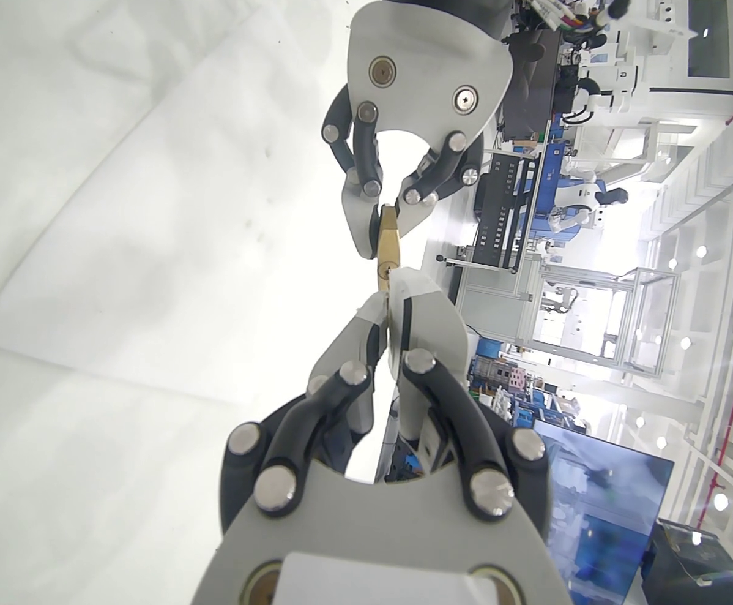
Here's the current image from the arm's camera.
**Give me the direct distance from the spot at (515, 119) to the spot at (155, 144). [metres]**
4.87

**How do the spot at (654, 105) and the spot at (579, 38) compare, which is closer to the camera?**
spot at (579, 38)

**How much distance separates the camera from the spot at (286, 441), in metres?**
0.07

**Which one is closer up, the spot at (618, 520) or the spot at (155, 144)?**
spot at (155, 144)

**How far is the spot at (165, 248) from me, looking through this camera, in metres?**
0.20

